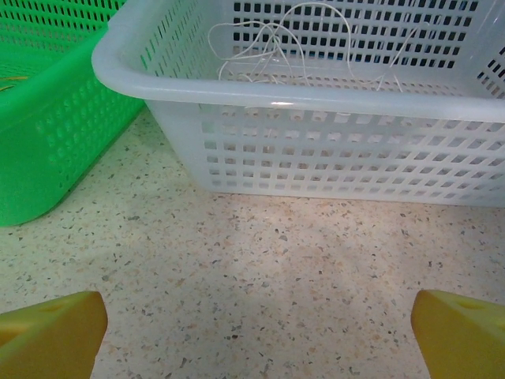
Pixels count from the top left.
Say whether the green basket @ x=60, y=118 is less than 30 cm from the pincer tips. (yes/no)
yes
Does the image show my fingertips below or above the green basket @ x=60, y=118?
below
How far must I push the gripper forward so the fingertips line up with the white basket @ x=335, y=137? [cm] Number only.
8.6
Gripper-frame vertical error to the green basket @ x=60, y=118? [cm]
up: 3.4
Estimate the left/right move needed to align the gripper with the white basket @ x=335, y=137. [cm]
right: 4.0
